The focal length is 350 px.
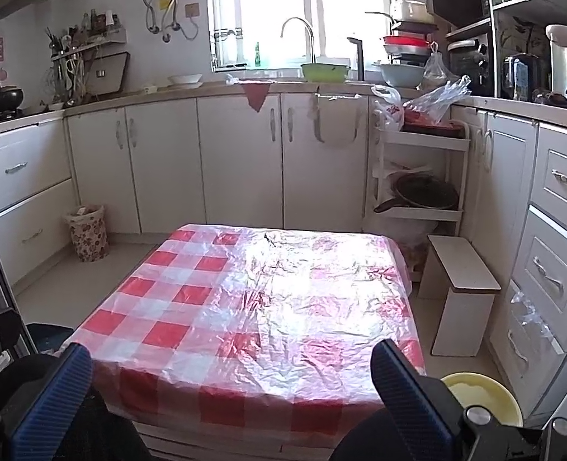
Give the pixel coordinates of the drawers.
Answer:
[564,238]

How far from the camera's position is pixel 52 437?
0.065 metres

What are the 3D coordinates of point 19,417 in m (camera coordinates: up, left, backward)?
(-0.045, 0.062, -0.056)

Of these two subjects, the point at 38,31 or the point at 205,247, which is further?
the point at 38,31

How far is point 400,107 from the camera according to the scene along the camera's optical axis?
3.911 ft

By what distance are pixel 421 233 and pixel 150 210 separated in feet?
4.091

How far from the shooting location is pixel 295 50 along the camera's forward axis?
5.884 feet

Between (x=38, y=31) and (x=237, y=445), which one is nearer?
(x=237, y=445)

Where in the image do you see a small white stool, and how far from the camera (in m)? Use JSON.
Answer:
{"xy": [461, 301], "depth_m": 0.898}

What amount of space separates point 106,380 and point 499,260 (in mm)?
1067

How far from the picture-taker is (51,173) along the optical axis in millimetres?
1379

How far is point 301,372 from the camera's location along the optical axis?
393mm

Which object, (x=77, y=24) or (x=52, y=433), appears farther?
(x=77, y=24)

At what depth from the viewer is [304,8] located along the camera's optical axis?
1.696 metres

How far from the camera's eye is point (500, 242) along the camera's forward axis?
3.033ft

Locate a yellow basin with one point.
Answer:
[486, 401]

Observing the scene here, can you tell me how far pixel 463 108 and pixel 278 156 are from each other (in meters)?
0.805

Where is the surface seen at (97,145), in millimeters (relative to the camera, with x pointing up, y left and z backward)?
(434, 899, -1484)

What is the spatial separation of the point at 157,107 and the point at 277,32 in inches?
34.78

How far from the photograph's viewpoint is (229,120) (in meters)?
1.410
